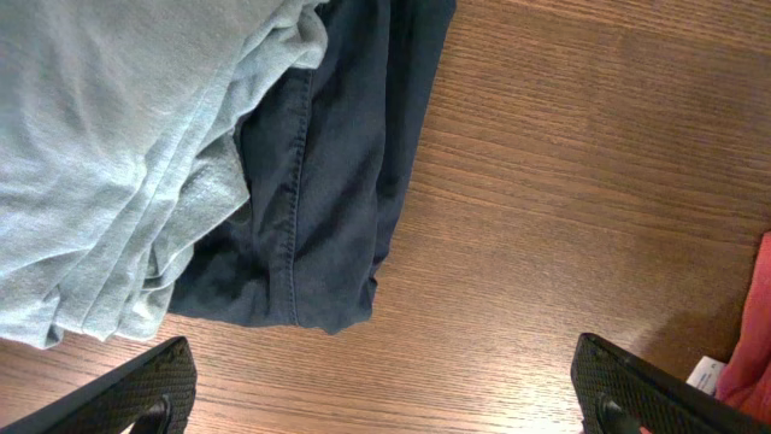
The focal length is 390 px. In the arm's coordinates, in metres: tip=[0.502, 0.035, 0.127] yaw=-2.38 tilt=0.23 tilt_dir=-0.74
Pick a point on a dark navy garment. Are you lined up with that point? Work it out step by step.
Dark navy garment: pixel (282, 269)
Spot straight below the gripper: (389, 234)
Error right in the image: about -0.050 m
Error up in the image: about -0.010 m
Image right, in the arm's axes = (cos(yaw), sin(yaw)) = (cos(-2.38), sin(-2.38)) = (-0.724, -0.690)
Image up, in the arm's axes = (-sin(yaw), cos(yaw)) = (0.690, -0.724)
Move = error right * image right + error up * image up = -0.050 * (-0.724, -0.690) + (-0.010) * (0.690, -0.724) = (0.029, 0.042) m
Target = tip + move = (0.502, 0.035) + (0.029, 0.042) = (0.531, 0.077) m
Length of the move = sqrt(0.029^2 + 0.042^2) = 0.051 m
Lined up (within 0.02 m)? 0.051 >= 0.02, so no
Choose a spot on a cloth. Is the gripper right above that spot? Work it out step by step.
Cloth: pixel (135, 77)
Spot straight below the gripper: (389, 234)
Error right in the image: about -0.078 m
Error up in the image: about 0.069 m
Image right, in the arm's axes = (cos(yaw), sin(yaw)) = (cos(-2.38), sin(-2.38)) = (-0.724, -0.690)
Image up, in the arm's axes = (-sin(yaw), cos(yaw)) = (0.690, -0.724)
Move = error right * image right + error up * image up = -0.078 * (-0.724, -0.690) + 0.069 * (0.690, -0.724) = (0.104, 0.004) m
Target = tip + move = (0.502, 0.035) + (0.104, 0.004) = (0.606, 0.039) m
Length of the move = sqrt(0.104^2 + 0.004^2) = 0.104 m
Lined up (within 0.02 m)? 0.104 >= 0.02, so no
